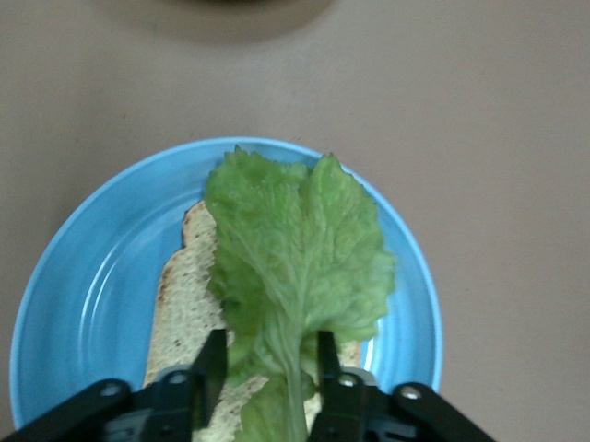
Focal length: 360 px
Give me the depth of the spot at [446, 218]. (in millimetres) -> 228 mm
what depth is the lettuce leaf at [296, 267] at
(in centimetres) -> 14.3 cm
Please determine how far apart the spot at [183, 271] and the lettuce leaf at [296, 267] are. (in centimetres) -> 6.4 cm
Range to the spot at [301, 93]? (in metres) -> 0.224 m
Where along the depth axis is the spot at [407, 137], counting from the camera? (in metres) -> 0.233 m
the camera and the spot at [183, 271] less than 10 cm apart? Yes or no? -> No
